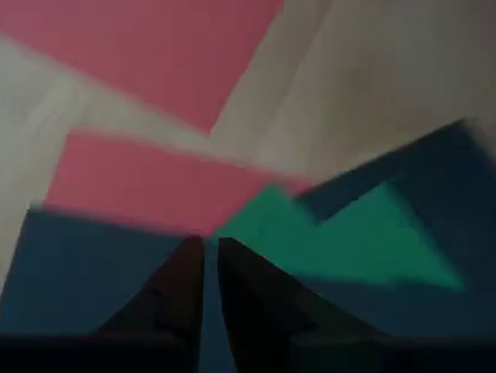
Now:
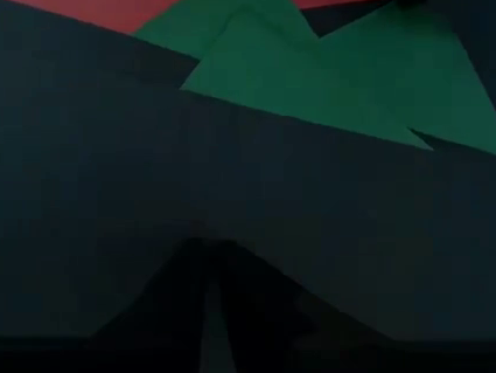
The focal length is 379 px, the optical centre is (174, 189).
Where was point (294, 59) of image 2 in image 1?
[374, 228]
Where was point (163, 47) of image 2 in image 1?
[297, 226]
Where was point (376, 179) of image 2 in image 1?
[437, 300]
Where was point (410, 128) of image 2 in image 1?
[455, 266]
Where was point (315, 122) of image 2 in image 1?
[392, 265]
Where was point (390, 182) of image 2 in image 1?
[447, 302]
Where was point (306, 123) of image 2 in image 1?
[386, 266]
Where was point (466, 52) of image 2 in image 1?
[484, 217]
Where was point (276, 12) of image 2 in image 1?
[359, 202]
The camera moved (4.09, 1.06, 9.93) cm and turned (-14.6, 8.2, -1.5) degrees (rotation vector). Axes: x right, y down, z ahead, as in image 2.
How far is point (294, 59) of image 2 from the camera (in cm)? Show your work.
In image 1: (374, 228)
Lens distortion: small
Corrected for the turn = (374, 228) rotated by (14.6, -8.2, 1.5) degrees = (310, 136)
Parallax in y = 136 - 59 = 77 px
Pixels from centre = 136 - 189 = -53 px
Depth = (focal length * move down - pixels from centre * move ahead) / parallax = (379 * 1.06 - (-53) * 9.93) / 77 = (401.74 - (-526.29)) / 77 = 928.03 / 77 = 12.1 cm
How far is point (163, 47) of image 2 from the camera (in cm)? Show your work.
In image 1: (297, 226)
Lens distortion: small
Corrected for the turn = (297, 226) rotated by (14.6, -8.2, 1.5) degrees = (240, 131)
Parallax in y = 131 - 47 = 84 px
Pixels from centre = 131 - 189 = -58 px
Depth = (focal length * move down - pixels from centre * move ahead) / parallax = (379 * 1.06 - (-58) * 9.93) / 84 = (401.74 - (-575.94)) / 84 = 977.68 / 84 = 11.6 cm
